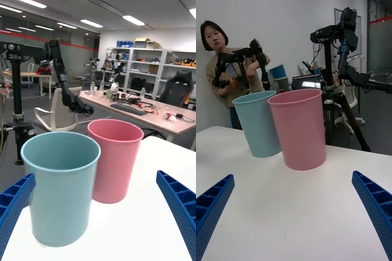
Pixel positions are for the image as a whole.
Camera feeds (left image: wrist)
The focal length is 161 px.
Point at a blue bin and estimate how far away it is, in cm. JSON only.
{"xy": [61, 186], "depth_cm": 28.6}
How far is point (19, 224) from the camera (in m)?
0.406
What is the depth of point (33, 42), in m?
6.565
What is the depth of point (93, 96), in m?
2.411
